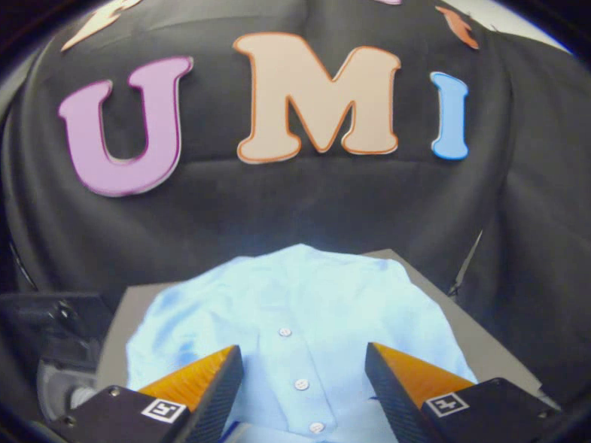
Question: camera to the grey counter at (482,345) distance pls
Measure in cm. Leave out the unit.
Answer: 14

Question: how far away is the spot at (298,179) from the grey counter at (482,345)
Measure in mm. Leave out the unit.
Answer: 401

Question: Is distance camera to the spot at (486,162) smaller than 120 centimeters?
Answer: Yep

